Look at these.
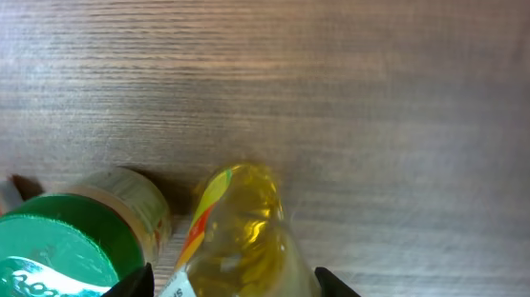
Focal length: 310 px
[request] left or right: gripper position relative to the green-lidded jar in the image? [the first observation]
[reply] right
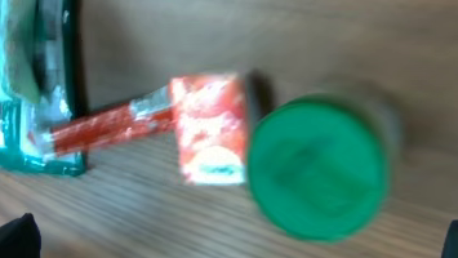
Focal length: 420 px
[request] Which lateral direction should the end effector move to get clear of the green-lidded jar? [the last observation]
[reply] left
